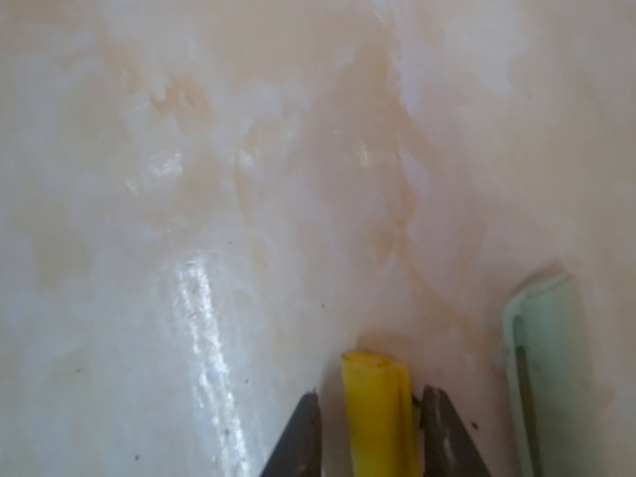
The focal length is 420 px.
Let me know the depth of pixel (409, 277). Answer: 0.10 m
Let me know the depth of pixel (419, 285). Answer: 0.10 m
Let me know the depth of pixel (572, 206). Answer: 0.09 m
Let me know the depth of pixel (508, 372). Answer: 0.10 m
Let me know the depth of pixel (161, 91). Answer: 0.11 m
